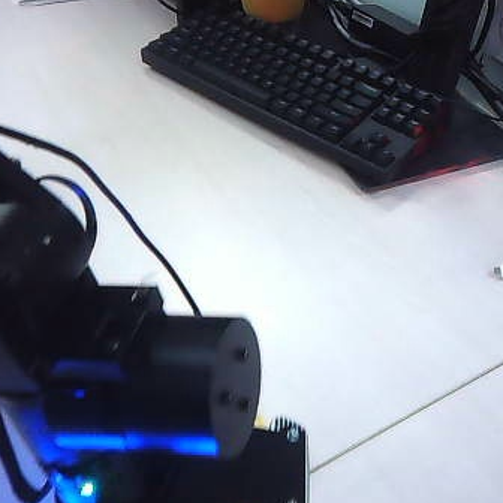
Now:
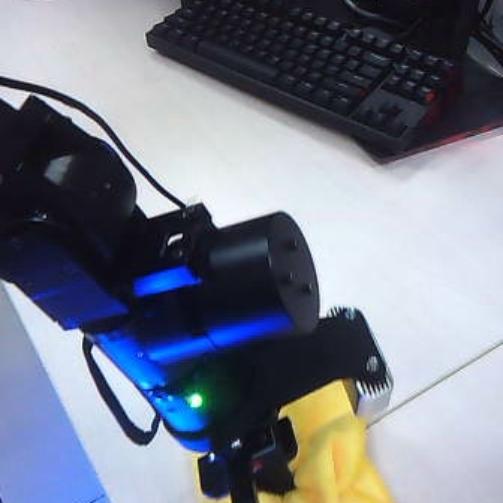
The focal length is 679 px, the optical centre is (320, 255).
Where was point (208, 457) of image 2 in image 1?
moved
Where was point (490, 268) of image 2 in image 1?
[469, 302]
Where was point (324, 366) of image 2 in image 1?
moved
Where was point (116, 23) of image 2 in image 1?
[111, 36]
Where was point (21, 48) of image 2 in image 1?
[15, 55]
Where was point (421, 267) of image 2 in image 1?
[401, 297]
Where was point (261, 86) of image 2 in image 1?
[253, 108]
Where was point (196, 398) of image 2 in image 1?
moved
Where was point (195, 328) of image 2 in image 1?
moved
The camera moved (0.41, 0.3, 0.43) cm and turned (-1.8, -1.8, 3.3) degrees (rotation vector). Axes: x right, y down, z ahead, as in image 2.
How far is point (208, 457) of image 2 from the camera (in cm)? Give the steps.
Match in image 1: it moved, so can't triangulate
Depth: about 39.2 cm
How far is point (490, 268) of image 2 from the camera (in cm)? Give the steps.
Match in image 1: (469, 302)
Lens distortion: small
With the camera's turn undone = (469, 302) rotated by (1.8, 1.8, -3.3) degrees = (493, 272)
Shift in y = 272 - 268 = 4 px, too small to triangulate
Depth: about 61.8 cm
